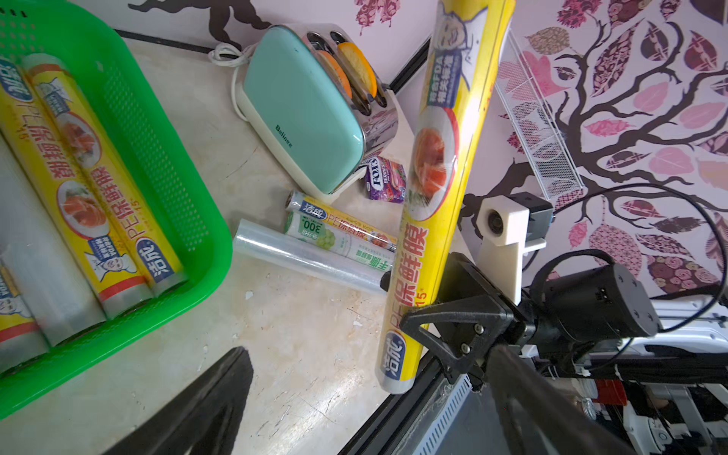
(1) Suppose the robot picks up the toaster, then the yellow roll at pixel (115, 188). Which way does its hand move between the picks, right or left?
Solution: left
(2) If this photo were rotated 180 degrees, would the green basket at pixel (188, 223) end up left of centre?
Solution: no
(3) Moving leftward in the image from the yellow roll, is the gripper heading away from or toward the toaster?
Solution: away from
